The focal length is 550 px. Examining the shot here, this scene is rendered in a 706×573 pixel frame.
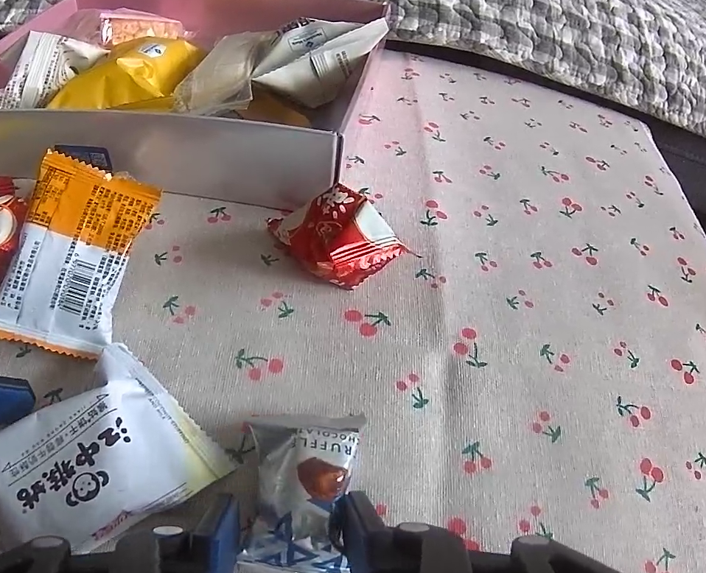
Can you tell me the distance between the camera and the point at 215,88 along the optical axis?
268 millimetres

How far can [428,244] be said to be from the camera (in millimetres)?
251

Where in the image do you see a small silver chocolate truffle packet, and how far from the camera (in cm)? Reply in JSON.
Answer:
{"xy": [306, 491], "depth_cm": 13.9}

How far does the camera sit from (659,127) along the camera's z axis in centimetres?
40.5

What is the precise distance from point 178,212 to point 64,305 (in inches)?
3.25

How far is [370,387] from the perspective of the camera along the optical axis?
195mm

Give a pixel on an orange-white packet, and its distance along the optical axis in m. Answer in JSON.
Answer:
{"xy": [66, 263], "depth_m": 0.181}

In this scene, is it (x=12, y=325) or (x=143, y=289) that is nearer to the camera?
(x=12, y=325)

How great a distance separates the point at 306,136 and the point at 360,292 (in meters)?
0.069

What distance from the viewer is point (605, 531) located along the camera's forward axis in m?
0.167

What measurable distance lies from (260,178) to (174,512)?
0.494ft

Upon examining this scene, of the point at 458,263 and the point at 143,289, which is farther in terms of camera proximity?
the point at 458,263

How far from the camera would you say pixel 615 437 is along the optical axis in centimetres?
19.4

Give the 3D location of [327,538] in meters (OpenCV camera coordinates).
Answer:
(-0.006, 0.067, 0.135)

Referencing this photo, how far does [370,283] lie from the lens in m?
0.231

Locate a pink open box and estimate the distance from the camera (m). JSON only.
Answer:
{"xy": [147, 152], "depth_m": 0.240}

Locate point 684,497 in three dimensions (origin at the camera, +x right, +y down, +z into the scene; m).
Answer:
(0.137, 0.077, 0.180)

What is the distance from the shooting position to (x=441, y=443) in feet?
0.604

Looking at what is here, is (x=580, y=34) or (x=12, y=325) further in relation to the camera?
(x=580, y=34)

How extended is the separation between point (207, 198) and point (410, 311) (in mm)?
112

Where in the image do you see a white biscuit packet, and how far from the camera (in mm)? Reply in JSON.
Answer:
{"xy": [88, 469], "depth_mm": 144}
